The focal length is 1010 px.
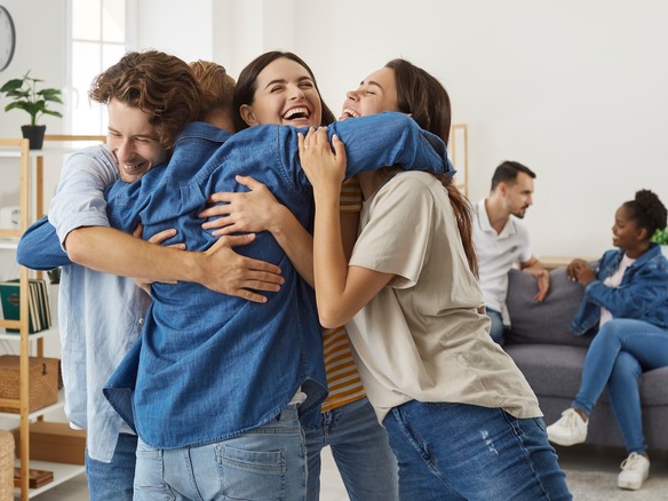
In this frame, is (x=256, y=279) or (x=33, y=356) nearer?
(x=256, y=279)

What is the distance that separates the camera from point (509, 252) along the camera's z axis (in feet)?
16.5

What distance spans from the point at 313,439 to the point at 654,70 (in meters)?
4.74

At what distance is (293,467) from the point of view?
1.46m

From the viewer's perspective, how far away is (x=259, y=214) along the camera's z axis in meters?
1.50

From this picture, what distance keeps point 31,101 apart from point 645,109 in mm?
3546

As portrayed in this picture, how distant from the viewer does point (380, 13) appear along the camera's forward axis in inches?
257

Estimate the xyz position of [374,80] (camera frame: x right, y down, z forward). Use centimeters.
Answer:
(7, -31, 184)

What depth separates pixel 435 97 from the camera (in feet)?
5.95

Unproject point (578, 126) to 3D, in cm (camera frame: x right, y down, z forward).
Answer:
(148, -75, 611)

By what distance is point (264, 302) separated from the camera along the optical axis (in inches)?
58.6

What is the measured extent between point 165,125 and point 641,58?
16.2 feet

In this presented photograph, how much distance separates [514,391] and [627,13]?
488 cm

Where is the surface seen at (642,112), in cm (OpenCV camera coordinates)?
(182, -82, 598)

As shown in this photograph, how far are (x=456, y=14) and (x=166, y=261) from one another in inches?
202

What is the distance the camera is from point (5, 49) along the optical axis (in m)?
4.22

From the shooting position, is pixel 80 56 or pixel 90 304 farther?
pixel 80 56

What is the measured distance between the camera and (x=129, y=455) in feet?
5.87

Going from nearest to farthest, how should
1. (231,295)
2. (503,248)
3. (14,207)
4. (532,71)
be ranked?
(231,295)
(14,207)
(503,248)
(532,71)

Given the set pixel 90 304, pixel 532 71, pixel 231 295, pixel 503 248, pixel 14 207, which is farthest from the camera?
pixel 532 71

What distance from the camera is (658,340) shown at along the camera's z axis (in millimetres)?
4491

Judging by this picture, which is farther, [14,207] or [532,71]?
[532,71]

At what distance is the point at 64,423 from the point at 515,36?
355 cm
